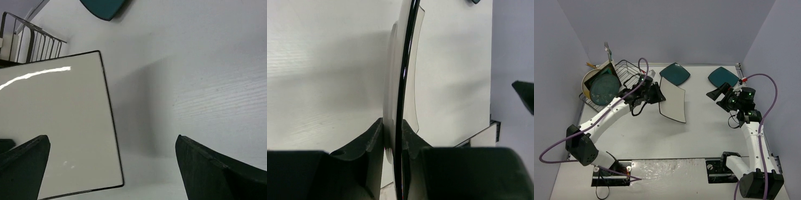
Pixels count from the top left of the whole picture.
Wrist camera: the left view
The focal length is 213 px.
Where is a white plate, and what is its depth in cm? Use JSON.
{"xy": [43, 126], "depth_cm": 32.3}
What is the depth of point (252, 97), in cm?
27.5
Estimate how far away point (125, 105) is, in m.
0.437
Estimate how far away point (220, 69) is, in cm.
30.3
